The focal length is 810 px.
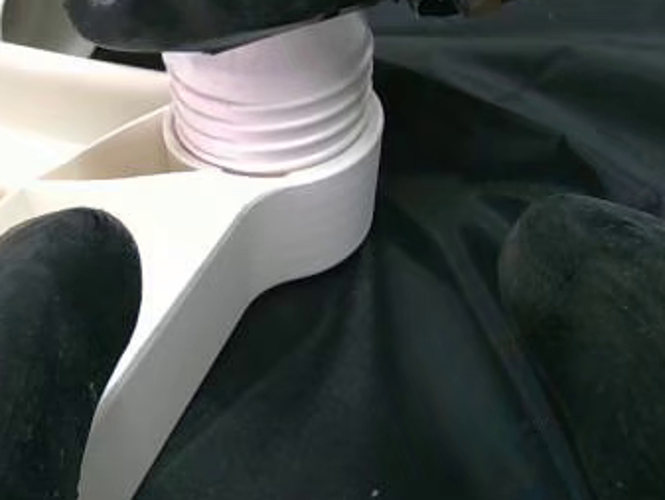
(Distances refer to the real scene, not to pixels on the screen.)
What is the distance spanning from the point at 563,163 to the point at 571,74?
0.126 feet

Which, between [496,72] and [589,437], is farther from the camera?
[496,72]

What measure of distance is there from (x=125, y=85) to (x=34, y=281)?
0.130 metres

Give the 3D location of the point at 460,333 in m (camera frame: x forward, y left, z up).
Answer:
(0.184, -0.028, -0.018)

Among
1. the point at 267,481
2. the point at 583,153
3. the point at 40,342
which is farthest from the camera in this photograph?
the point at 583,153

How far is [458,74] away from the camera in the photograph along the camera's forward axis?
24.7 centimetres

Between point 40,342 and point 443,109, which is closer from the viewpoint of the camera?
point 40,342

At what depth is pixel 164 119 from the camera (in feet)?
0.609

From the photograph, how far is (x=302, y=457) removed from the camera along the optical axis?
16.3cm

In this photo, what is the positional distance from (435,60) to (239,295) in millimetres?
113

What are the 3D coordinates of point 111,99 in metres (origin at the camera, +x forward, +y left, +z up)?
(0.198, 0.056, 0.038)

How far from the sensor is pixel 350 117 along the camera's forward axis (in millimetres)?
177

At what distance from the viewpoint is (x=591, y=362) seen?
0.272 feet

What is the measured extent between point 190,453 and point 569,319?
100 millimetres

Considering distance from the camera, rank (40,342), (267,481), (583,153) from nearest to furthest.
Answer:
(40,342)
(267,481)
(583,153)

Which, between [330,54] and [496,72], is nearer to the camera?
[330,54]

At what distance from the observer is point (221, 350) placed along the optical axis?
182 mm

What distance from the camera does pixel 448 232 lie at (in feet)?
0.673

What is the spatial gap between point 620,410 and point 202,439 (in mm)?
107

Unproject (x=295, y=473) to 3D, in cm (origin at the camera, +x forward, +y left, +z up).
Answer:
(16.0, 0.7, -4.3)

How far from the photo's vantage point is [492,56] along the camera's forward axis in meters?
0.251

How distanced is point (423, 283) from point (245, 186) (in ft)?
0.167

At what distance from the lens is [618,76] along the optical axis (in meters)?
0.241
